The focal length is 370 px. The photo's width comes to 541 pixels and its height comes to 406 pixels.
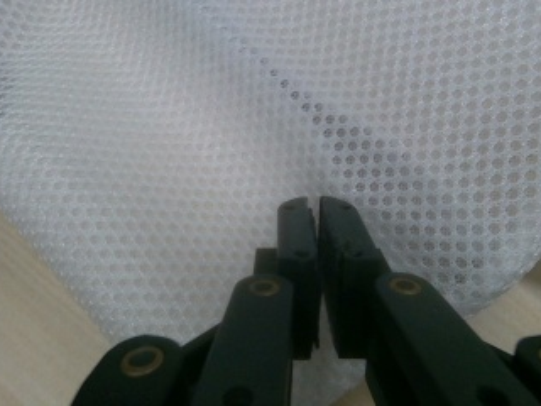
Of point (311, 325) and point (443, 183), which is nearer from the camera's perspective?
point (311, 325)

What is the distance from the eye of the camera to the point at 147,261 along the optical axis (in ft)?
0.33

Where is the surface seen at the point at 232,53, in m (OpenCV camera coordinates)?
(-0.013, -0.050, 0.123)

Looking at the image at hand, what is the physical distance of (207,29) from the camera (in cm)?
12.8

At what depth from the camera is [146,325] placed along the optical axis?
97 mm

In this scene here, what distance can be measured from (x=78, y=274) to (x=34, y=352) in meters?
0.04

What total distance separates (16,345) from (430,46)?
0.535ft

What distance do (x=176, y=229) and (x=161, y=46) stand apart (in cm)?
7.0

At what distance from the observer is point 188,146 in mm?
116

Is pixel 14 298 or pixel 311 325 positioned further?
pixel 14 298

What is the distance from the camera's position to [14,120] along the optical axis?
11.9 centimetres

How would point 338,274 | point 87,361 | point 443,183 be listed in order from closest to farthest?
1. point 338,274
2. point 443,183
3. point 87,361

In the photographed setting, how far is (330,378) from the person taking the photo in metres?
0.09

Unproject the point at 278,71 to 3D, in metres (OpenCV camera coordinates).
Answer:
(0.003, -0.042, 0.118)

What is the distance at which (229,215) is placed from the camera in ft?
0.35

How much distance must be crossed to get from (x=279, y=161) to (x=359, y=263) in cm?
4.7

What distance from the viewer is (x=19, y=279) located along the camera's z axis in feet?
0.42

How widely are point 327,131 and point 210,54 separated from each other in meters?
0.05

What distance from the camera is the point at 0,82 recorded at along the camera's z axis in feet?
0.42

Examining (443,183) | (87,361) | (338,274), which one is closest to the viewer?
(338,274)

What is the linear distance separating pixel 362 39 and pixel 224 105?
4.9 centimetres

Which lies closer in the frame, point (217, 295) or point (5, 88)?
point (217, 295)

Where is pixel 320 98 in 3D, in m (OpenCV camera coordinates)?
(0.015, -0.032, 0.112)
